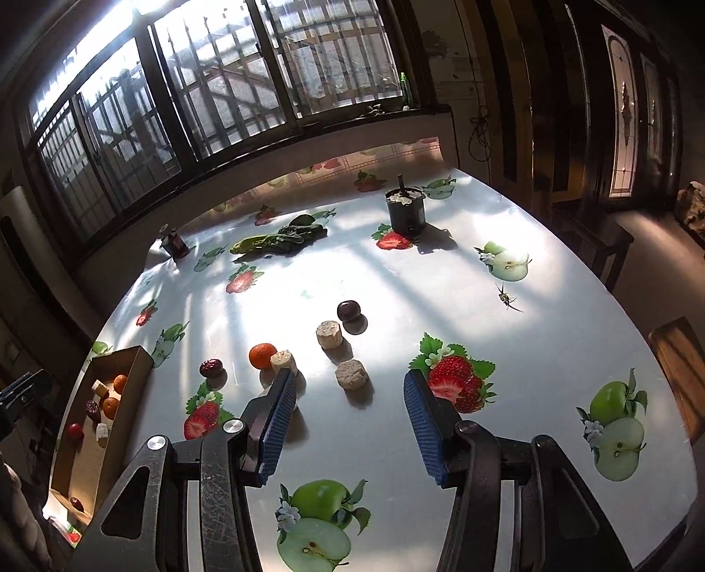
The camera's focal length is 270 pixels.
How far is the spot at (510,503) from me, looking through this camera? 13.0 cm
the depth at the spot at (392,96)? 106.1 cm
Range to the spot at (532,404)? 18.0 cm
Give me the depth of the spot at (265,499). 17.9 cm
